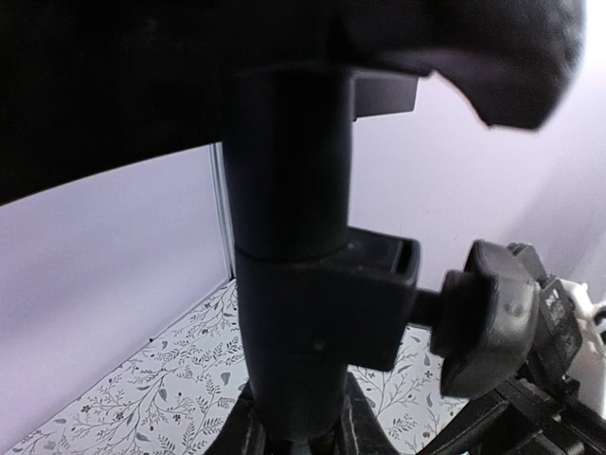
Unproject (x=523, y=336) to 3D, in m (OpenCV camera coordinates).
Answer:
(0.033, 0.017, 0.038)

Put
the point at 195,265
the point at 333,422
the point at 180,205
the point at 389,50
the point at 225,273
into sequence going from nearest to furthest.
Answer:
the point at 389,50, the point at 333,422, the point at 180,205, the point at 195,265, the point at 225,273

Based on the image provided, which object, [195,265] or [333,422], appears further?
[195,265]

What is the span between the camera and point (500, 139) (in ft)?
1.533

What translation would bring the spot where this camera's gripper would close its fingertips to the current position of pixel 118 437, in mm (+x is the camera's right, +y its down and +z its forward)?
(-292, 293, 291)

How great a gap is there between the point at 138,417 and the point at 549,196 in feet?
2.646

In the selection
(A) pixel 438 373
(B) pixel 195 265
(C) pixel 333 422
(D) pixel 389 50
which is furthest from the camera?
(B) pixel 195 265

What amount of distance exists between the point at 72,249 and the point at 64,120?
55.0 centimetres

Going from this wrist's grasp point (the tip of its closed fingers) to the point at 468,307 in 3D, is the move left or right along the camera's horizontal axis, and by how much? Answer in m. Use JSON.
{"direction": "right", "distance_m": 0.026}

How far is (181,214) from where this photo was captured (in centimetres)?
68.0

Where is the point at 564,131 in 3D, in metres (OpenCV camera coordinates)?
(0.447, -0.155, 0.403)

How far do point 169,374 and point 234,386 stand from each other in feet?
0.432

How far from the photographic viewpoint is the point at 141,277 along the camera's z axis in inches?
23.50

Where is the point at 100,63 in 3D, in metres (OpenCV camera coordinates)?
(-0.027, -0.022, 0.034)

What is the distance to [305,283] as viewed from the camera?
4.6cm

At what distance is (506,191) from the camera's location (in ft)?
1.619

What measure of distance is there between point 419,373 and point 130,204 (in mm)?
617

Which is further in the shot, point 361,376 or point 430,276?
point 430,276

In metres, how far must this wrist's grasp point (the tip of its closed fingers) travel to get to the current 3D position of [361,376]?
0.487

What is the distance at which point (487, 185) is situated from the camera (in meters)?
0.506

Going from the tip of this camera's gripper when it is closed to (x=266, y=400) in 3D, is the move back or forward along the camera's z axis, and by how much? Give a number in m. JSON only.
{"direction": "back", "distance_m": 0.034}

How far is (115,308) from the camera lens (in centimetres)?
54.0

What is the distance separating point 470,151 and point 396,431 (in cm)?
47.5

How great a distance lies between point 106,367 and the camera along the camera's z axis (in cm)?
51.8

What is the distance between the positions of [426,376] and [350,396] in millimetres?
520

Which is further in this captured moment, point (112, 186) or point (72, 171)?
point (112, 186)

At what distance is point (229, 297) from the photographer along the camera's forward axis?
759 mm
